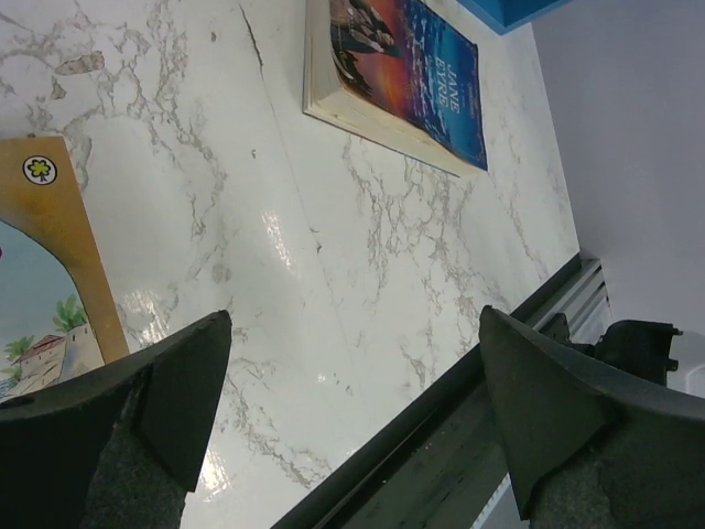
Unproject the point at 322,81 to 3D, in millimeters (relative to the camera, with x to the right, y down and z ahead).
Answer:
(-26, -134, 310)

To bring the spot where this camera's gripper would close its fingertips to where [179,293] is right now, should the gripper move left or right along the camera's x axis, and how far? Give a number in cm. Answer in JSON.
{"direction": "left", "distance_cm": 10.4}

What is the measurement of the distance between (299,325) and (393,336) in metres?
0.102

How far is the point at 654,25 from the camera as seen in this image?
0.587 m

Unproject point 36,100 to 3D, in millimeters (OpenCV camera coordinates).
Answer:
(-161, -83, 213)

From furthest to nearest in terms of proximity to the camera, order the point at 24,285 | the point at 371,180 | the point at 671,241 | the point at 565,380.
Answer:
1. the point at 671,241
2. the point at 371,180
3. the point at 24,285
4. the point at 565,380

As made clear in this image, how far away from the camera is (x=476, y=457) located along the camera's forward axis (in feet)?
1.446

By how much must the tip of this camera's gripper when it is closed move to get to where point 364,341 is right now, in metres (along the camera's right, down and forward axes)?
(0.006, 0.042, 0.203)

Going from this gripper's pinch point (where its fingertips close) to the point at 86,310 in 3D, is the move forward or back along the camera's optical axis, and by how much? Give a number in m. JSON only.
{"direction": "forward", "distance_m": 0.062}

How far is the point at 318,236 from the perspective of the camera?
0.329 metres

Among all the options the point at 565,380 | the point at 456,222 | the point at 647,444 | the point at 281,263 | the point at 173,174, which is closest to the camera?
the point at 647,444

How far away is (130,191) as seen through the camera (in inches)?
9.42

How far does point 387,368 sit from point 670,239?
1.861 ft

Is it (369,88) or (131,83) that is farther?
(369,88)

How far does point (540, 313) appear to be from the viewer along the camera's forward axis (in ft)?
1.911

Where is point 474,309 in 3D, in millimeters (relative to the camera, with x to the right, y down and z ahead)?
(125, 46, 468)

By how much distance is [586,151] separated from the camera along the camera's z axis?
2.276ft

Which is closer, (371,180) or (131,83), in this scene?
(131,83)

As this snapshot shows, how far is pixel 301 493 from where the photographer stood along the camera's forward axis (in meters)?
0.300

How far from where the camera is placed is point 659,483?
0.200ft

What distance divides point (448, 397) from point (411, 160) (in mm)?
239

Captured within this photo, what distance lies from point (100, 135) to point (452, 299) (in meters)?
0.333

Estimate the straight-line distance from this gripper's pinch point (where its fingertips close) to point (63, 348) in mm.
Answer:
151

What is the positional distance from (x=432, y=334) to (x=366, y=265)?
0.107 metres

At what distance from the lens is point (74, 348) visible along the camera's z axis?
207 mm

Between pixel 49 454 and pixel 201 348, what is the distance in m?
0.058

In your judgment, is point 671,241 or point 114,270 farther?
point 671,241
